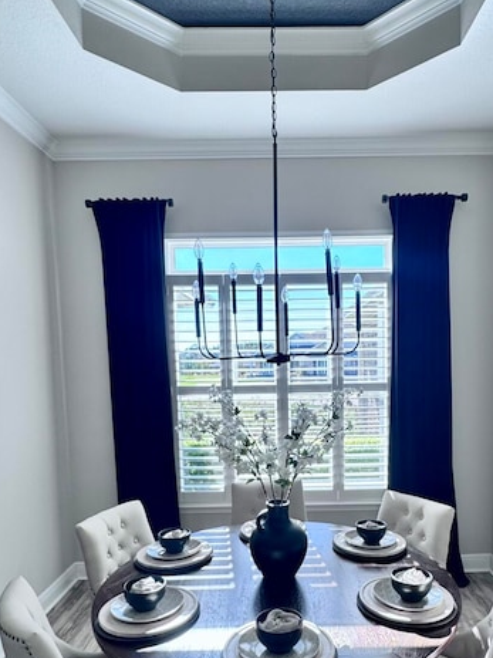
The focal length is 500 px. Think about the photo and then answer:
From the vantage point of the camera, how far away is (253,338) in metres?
3.81

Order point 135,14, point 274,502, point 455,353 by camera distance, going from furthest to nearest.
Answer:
point 455,353, point 135,14, point 274,502

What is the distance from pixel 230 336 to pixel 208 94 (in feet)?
5.15

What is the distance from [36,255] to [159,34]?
164cm

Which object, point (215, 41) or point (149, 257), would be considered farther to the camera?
point (149, 257)

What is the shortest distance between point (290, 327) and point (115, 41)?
1.99 metres

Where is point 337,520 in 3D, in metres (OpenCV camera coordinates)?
(0.73, 1.54, 3.71)

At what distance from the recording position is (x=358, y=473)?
3690mm

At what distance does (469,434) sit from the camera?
361cm

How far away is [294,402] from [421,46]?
2.34m

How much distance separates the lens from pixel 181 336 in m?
3.91

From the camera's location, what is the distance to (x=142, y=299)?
384 cm

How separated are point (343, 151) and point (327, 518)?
9.13 ft

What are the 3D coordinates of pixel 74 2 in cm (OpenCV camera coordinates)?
(-82, -156, 277)

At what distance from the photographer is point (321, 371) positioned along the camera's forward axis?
3779 mm

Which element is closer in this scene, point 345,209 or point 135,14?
point 135,14

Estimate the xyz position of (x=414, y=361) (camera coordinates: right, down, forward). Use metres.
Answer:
(1.26, 0.27, 3.60)

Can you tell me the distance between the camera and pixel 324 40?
310 centimetres

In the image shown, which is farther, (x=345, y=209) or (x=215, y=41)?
(x=345, y=209)

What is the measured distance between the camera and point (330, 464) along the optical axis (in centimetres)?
371

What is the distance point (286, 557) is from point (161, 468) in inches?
80.7

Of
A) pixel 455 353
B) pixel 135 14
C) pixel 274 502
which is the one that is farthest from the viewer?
pixel 455 353

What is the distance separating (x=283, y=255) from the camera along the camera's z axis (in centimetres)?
390
